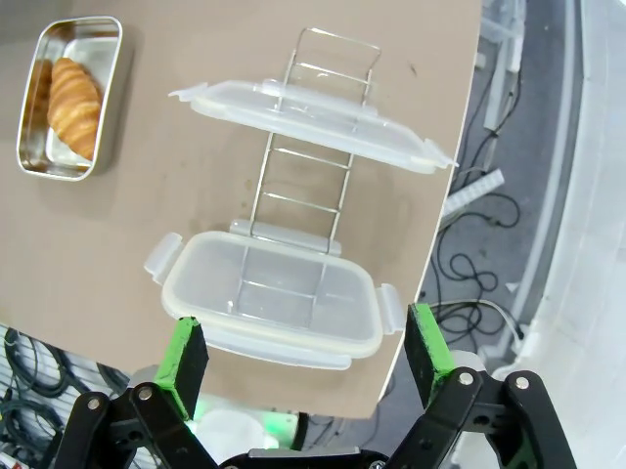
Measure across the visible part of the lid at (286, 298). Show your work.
Real size ≈ 18.5 cm
Opposite edges: (169, 273), (380, 318)
Size in pixels = √((380 − 169)² + (318 − 273)²) = 216 px
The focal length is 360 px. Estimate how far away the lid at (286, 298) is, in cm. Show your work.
Distance from the camera = focal length × real size ÷ size in pixels = 360 × 18.5 ÷ 216 = 30.8 cm
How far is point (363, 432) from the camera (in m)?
1.540
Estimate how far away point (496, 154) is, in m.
1.289
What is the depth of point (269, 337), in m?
0.252
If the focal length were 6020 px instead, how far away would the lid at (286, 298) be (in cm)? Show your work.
Distance from the camera = focal length × real size ÷ size in pixels = 6020 × 18.5 ÷ 216 = 515.6 cm
